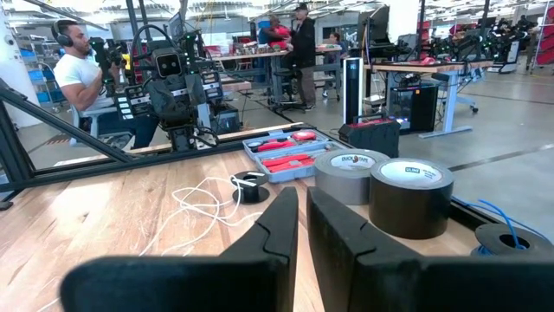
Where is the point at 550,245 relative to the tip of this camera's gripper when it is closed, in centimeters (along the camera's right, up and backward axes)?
(27.2, -7.5, -17.7)

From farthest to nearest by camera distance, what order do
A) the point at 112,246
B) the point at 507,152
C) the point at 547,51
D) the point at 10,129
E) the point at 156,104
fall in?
1. the point at 547,51
2. the point at 507,152
3. the point at 10,129
4. the point at 156,104
5. the point at 112,246

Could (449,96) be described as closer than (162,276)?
No

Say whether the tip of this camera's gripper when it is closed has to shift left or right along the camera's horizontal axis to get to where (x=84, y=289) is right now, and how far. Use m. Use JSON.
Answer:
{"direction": "left", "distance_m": 0.034}

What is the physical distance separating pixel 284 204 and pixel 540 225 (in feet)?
7.059

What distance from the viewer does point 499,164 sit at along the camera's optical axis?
2.373 metres

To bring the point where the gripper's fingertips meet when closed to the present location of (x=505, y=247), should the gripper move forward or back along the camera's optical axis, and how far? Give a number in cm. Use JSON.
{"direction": "forward", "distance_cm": 18.3}

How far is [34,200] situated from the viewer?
0.576 meters

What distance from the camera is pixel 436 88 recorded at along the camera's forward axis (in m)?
3.216

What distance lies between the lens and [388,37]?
11.982ft

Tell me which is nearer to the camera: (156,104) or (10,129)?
(156,104)

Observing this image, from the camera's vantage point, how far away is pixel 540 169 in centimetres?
220.2

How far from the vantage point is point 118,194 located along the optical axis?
57.0 cm

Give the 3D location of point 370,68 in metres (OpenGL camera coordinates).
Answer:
(1.201, 1.105, -3.557)

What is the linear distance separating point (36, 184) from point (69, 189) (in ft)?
0.362

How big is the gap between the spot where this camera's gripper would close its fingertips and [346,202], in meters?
0.368

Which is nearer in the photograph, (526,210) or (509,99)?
(526,210)

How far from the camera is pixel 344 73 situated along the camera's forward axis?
2.521 meters

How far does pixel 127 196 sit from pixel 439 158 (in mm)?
2744

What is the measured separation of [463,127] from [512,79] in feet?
11.263

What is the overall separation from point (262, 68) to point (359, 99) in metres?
2.448

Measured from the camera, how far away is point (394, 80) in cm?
365.3

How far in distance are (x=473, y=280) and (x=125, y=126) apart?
8.684ft

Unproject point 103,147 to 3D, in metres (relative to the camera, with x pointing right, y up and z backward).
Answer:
(-0.418, 0.016, -0.670)

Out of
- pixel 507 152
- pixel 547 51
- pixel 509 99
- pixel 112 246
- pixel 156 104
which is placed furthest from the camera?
pixel 547 51

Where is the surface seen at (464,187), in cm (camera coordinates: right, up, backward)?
(140.3, -24.6, -206.2)

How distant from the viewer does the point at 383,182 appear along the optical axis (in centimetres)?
36.4
